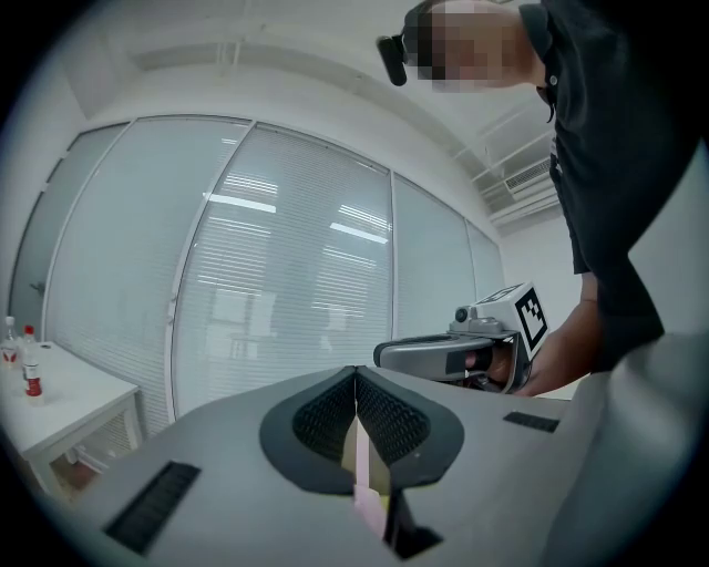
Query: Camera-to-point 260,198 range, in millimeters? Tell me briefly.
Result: The camera's distance to point 260,198 comes out to 743 millimeters.
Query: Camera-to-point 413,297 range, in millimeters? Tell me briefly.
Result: The camera's distance to point 413,297 comes out to 1055 millimeters.
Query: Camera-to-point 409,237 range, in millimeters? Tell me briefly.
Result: The camera's distance to point 409,237 comes out to 1141 millimeters.
